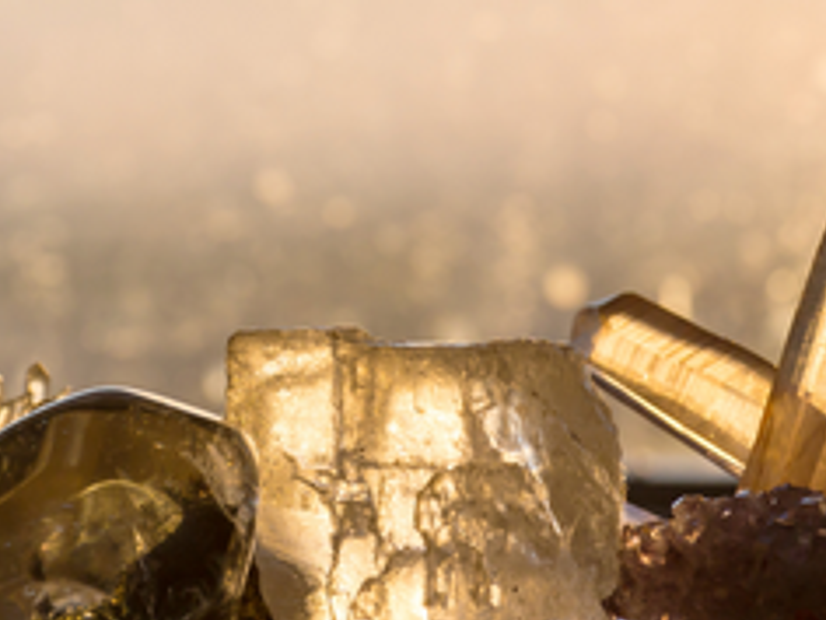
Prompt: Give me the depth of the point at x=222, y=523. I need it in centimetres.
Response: Around 32.6 cm.

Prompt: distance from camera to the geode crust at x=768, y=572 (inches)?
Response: Around 13.0 in.

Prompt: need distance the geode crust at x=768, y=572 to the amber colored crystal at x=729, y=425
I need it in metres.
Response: Around 0.039 m.

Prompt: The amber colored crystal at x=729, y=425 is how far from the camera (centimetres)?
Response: Around 36.6 cm.

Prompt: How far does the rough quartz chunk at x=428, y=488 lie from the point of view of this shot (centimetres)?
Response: Around 33.7 cm.

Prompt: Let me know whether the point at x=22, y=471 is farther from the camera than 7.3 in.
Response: Yes.

